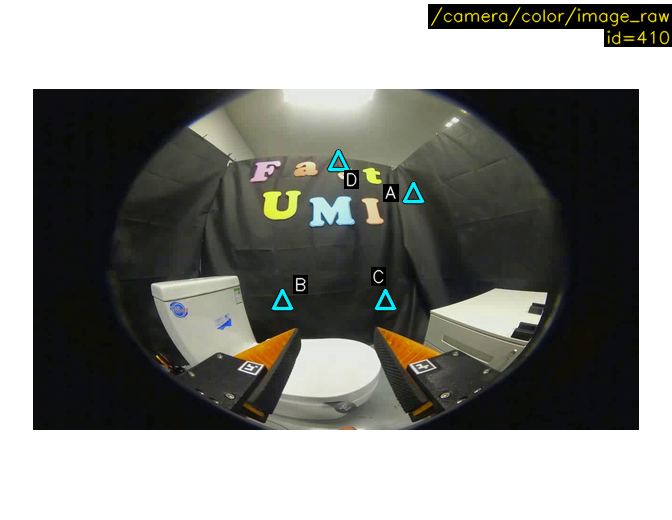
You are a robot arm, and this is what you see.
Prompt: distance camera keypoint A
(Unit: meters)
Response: about 1.13 m

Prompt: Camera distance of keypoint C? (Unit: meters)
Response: about 1.34 m

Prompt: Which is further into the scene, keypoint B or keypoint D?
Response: keypoint D

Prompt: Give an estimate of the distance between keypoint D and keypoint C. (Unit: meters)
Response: about 1.83 m

